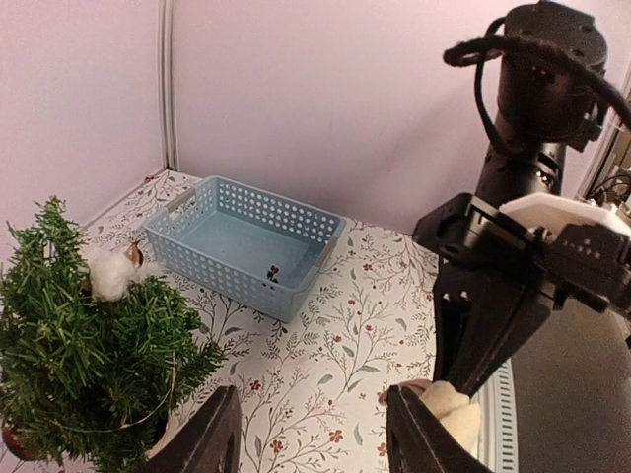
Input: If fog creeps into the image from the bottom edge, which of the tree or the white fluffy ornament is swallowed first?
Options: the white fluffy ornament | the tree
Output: the tree
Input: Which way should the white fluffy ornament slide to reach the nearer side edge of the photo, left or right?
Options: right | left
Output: left
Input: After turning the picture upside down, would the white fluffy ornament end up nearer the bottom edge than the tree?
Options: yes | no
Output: yes
